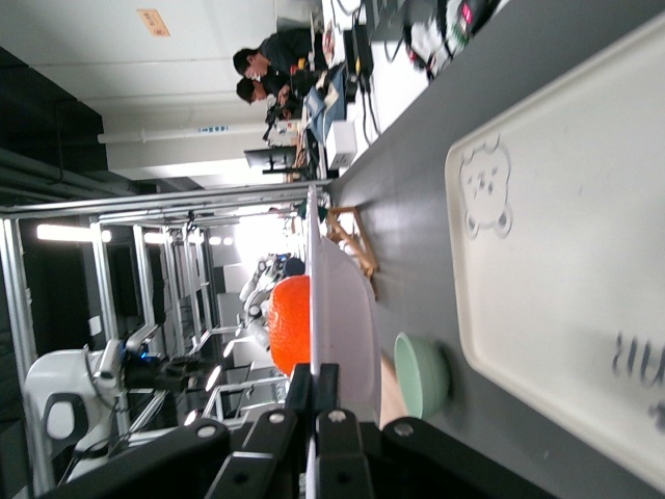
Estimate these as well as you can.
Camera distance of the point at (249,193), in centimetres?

roughly 148.1 cm

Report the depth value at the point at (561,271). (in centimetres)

roughly 32.0 cm

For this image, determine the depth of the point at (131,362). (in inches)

roughly 32.2 in

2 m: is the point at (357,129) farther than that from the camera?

no

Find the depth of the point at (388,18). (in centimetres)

roughly 55.0 cm

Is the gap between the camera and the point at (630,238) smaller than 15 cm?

no

